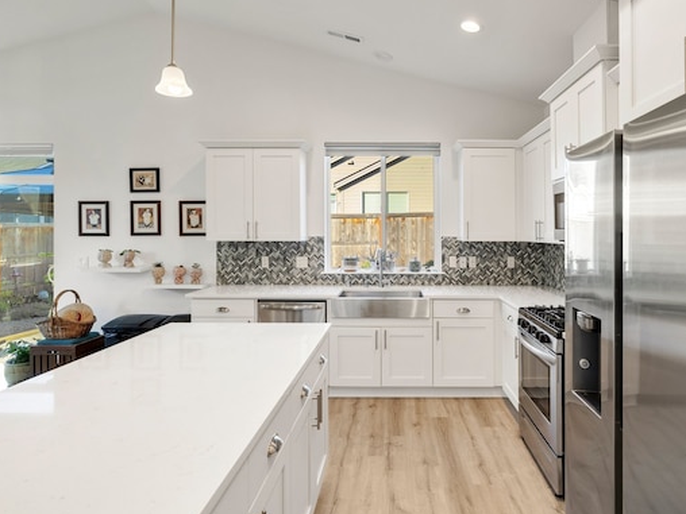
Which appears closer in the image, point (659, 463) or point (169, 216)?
point (659, 463)

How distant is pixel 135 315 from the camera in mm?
4664

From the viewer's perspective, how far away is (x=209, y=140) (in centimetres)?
419

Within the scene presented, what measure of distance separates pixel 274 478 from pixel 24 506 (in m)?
0.70

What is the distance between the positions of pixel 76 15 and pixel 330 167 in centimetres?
270

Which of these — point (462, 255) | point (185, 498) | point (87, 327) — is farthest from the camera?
point (462, 255)

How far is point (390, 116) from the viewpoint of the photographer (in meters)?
4.55

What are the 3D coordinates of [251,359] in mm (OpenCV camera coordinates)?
(-342, 387, 1788)

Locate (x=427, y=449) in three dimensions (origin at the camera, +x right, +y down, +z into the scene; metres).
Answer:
(0.54, 1.24, 3.00)

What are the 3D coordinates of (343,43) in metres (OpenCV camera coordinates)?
(0.01, -1.89, 4.18)

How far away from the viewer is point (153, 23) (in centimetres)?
473

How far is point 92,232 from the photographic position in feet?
15.7

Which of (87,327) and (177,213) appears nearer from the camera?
(87,327)

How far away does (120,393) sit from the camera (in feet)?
4.61

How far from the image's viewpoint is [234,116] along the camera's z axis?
465 cm

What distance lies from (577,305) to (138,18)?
16.1 feet

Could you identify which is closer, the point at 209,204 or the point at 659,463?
the point at 659,463

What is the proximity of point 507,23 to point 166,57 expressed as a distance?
10.8 feet

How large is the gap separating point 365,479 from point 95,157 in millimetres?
4037

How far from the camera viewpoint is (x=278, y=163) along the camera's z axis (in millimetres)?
4226

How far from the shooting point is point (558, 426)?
2381 millimetres

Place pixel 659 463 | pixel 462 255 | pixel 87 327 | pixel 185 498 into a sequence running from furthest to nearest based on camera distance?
pixel 462 255 > pixel 87 327 > pixel 659 463 > pixel 185 498

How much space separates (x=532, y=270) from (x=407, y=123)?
1.87 m
